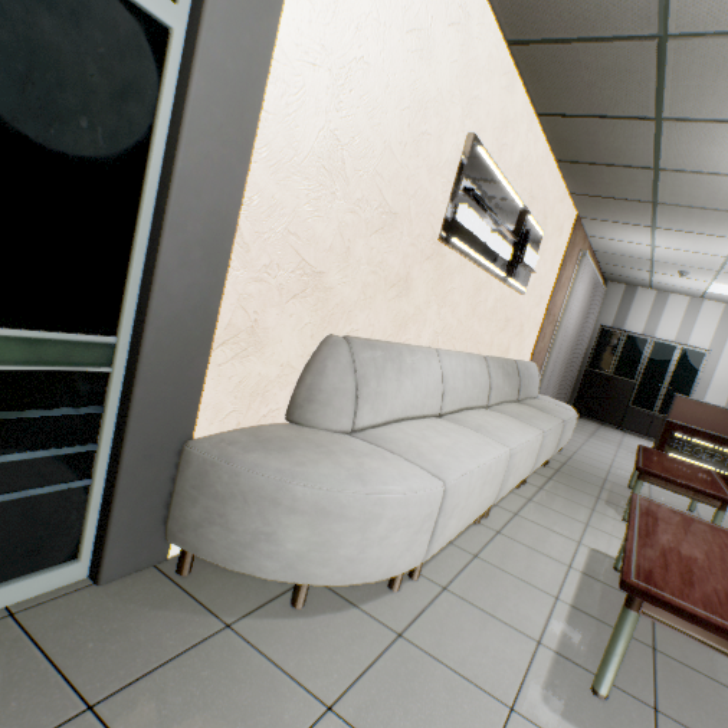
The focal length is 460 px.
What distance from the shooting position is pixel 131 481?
1.79 m

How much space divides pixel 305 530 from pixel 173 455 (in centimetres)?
63

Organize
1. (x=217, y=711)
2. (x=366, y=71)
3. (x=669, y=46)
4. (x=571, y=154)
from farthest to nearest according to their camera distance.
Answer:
(x=571, y=154) > (x=669, y=46) > (x=366, y=71) > (x=217, y=711)

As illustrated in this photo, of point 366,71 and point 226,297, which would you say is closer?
point 226,297

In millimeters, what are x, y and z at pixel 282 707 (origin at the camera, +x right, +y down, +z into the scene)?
(-261, 1112, 1460)

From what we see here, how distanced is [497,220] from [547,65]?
43.3 inches

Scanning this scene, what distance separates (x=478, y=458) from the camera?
2672 mm

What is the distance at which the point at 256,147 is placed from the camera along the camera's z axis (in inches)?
73.5

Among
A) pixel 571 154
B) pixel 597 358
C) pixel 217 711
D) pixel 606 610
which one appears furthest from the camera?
pixel 597 358

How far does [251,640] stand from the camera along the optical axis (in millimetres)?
1703

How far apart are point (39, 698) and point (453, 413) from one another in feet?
9.84

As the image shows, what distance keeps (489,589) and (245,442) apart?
156 centimetres

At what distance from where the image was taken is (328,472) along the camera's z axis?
6.10 feet

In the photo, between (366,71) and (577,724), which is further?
(366,71)

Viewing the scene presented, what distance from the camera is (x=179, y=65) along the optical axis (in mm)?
1593

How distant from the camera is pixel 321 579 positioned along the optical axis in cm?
186

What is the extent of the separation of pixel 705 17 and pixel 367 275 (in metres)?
2.33

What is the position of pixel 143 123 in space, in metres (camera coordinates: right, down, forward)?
(-0.72, -0.78, 1.58)

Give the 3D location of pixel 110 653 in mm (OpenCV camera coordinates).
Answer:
(-830, 953, 1519)

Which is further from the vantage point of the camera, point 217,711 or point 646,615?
point 646,615

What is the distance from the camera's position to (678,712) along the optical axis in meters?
1.83

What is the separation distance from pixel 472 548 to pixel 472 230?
2341mm

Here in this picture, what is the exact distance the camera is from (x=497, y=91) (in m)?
3.40
